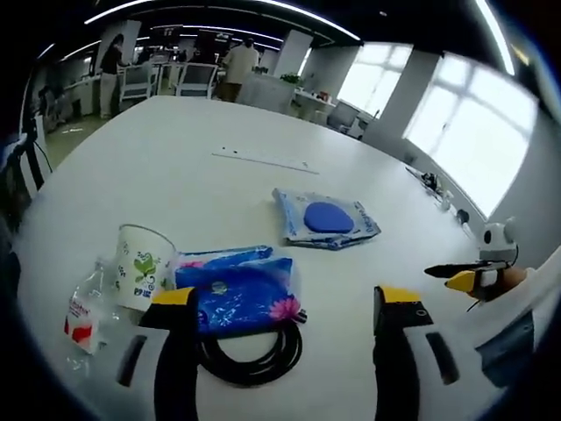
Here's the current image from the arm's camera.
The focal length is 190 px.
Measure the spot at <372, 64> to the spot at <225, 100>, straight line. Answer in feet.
10.3 ft

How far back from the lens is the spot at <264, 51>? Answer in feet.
14.3 ft

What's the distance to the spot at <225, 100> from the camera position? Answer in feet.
7.6 ft

